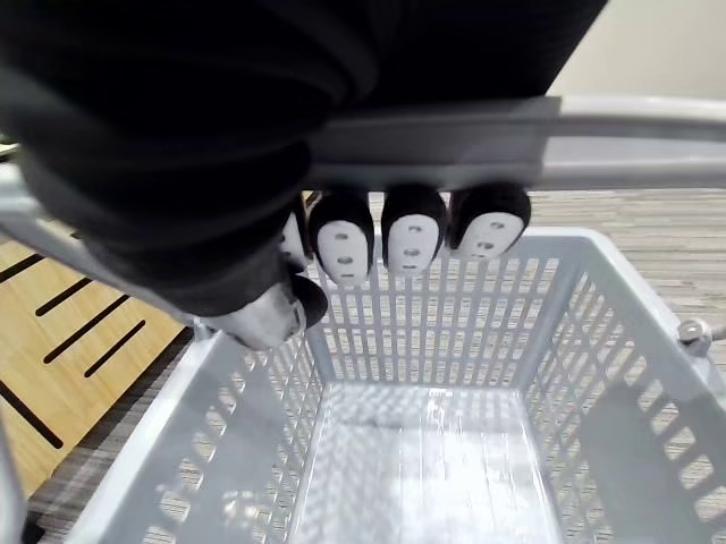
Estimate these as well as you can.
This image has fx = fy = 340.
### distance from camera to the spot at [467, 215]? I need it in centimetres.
The camera is 8.1 centimetres from the spot at [467, 215].

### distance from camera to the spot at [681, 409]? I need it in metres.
Depth: 0.153 metres.

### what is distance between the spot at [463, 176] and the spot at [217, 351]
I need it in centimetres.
Just about 17.7 centimetres.

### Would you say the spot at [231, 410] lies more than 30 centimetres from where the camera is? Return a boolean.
false

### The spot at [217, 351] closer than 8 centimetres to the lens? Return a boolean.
false

